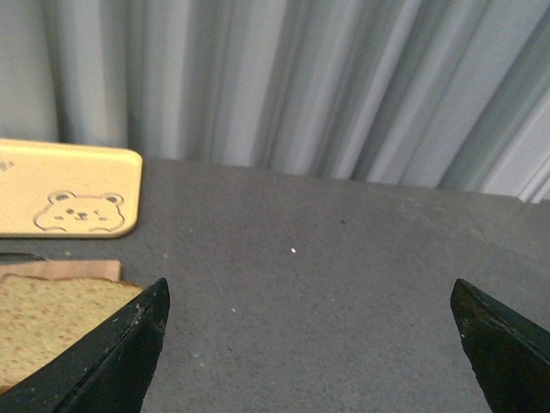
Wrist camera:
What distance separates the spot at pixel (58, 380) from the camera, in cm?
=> approximately 6.2cm
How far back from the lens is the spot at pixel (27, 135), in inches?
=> approximately 22.3in
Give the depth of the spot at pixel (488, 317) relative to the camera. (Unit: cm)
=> approximately 8.2cm
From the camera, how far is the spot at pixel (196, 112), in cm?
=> approximately 63.9cm
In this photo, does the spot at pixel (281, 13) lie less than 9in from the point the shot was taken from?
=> no
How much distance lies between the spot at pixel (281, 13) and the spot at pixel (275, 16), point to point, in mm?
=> approximately 11mm
